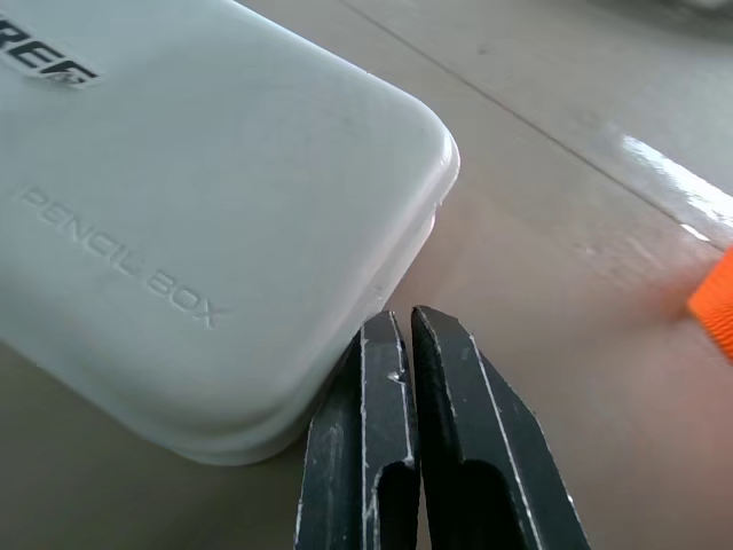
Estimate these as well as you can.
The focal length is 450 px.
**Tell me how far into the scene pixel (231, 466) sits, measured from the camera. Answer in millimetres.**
85 mm.

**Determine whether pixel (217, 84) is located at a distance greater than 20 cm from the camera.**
no

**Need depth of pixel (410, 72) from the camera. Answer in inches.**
Close to 6.0 in.

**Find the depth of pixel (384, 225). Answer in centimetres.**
Somewhere near 9.6 cm.

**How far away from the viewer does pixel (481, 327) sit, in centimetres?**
10.8 cm or so.

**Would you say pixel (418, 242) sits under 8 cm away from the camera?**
no

